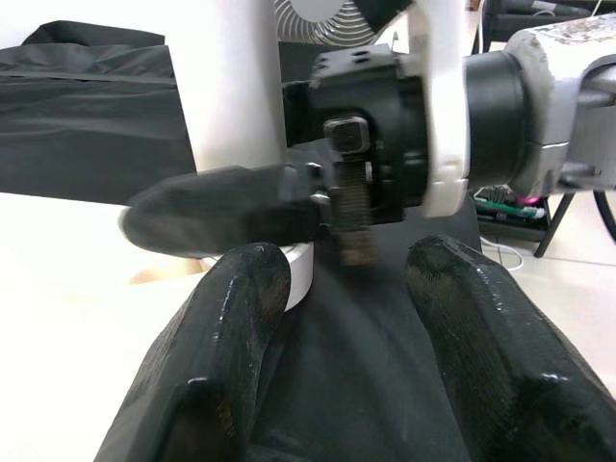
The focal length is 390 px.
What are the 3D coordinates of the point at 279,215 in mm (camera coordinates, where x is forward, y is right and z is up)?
(126, -9, 4)

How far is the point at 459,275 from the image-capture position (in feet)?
0.24

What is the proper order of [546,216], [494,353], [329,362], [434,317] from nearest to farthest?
[494,353] < [434,317] < [329,362] < [546,216]

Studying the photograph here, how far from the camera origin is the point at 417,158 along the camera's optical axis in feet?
0.40

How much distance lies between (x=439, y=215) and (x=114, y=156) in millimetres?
262

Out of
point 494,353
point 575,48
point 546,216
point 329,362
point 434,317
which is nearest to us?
point 494,353

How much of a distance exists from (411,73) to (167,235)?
0.09 metres

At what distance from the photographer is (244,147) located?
146 mm

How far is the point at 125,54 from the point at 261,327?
0.51 metres

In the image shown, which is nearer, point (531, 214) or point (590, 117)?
point (590, 117)

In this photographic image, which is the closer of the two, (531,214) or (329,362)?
(329,362)

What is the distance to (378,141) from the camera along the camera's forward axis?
0.12 metres

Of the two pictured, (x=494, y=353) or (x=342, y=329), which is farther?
(x=342, y=329)

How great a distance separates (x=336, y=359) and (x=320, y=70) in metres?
0.12

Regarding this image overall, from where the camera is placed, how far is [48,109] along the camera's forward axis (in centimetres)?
37.1

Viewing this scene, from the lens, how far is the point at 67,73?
0.45 metres

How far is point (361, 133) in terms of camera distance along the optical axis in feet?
0.39

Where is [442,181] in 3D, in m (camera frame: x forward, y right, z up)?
(0.121, 0.041, 0.014)

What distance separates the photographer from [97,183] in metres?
0.27

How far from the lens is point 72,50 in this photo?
1.622ft

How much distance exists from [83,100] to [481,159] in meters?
0.40

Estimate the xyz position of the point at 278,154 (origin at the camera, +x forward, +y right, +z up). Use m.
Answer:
(0.154, -0.012, 0.029)
